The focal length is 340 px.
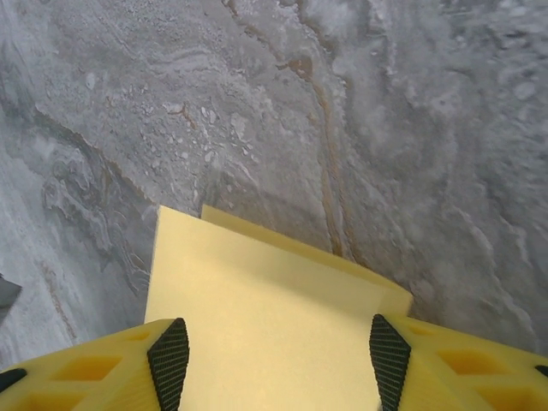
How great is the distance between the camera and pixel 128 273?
189 mm

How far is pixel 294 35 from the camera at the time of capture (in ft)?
0.385

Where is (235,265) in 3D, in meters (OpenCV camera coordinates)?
(-0.016, 0.024, 0.138)

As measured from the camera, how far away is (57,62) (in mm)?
227

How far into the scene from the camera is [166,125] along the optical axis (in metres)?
0.161

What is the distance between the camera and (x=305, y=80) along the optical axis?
0.116 m

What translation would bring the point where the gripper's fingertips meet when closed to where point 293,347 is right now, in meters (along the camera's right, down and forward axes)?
(0.006, 0.017, 0.029)

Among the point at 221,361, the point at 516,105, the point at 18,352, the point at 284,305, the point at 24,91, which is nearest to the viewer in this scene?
the point at 516,105

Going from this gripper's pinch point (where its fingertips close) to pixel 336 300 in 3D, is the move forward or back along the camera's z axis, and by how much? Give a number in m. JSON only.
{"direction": "forward", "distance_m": 0.018}

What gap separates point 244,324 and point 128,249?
9.0cm

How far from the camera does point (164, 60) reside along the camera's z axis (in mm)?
160

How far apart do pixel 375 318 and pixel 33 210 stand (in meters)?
0.283

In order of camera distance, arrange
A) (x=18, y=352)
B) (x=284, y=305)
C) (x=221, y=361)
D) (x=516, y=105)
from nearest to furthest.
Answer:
(x=516, y=105), (x=284, y=305), (x=221, y=361), (x=18, y=352)

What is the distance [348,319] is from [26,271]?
0.292 m

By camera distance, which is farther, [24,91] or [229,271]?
[24,91]

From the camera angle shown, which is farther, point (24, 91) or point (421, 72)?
point (24, 91)

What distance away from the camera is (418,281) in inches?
3.85

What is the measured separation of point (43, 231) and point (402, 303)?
0.269m

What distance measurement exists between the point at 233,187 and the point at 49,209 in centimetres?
18.8

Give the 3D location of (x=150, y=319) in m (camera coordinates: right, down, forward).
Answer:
(-0.066, 0.061, 0.177)

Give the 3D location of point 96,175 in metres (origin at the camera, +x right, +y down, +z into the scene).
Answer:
(-0.110, -0.018, 0.204)

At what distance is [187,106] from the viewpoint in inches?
5.98

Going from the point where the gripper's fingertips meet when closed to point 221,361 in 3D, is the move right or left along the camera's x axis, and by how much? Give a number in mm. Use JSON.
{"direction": "left", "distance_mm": 25}

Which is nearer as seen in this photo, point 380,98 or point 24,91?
point 380,98

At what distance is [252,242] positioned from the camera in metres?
0.130

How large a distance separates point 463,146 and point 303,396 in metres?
0.100

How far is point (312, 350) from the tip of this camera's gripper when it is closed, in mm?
31
